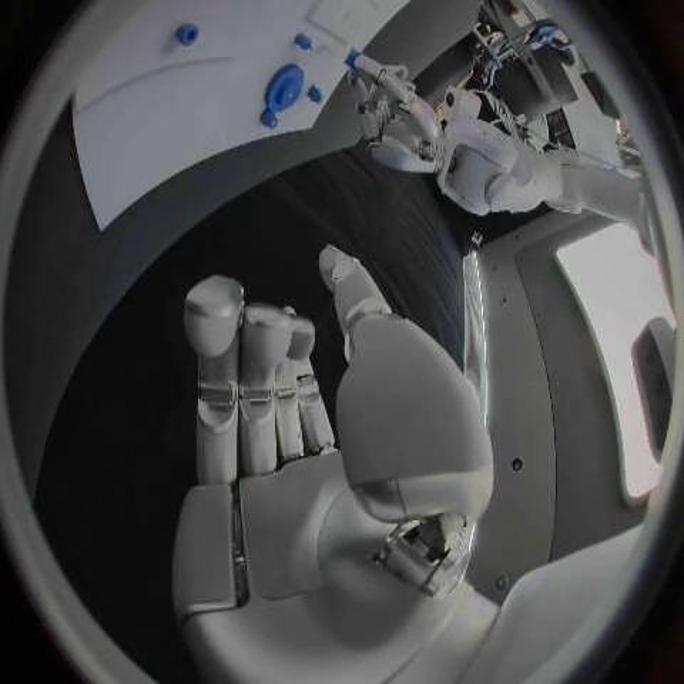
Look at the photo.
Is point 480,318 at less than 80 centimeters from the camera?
No
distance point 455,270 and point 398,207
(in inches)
49.3 inches
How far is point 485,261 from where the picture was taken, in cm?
229.2 centimeters
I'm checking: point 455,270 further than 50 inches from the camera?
Yes
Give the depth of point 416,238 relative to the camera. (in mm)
1529 millimeters
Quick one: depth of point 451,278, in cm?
192.7 centimeters
